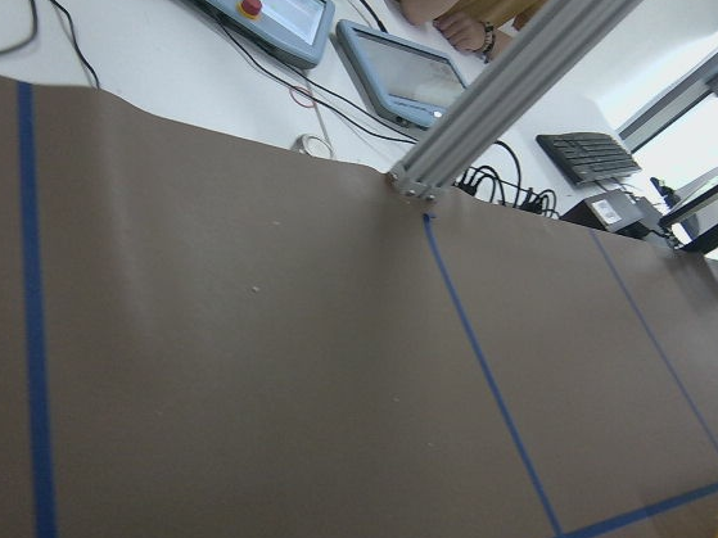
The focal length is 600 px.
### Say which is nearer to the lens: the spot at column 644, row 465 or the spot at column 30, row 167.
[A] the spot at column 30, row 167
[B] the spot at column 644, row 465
[A] the spot at column 30, row 167

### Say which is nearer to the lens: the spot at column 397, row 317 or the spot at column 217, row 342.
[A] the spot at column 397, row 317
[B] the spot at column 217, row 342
[B] the spot at column 217, row 342

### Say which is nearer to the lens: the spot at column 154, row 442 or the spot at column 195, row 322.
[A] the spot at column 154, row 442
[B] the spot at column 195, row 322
[A] the spot at column 154, row 442

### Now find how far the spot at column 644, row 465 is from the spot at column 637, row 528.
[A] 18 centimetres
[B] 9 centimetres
[B] 9 centimetres

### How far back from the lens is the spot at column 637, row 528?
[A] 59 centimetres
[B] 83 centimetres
[A] 59 centimetres

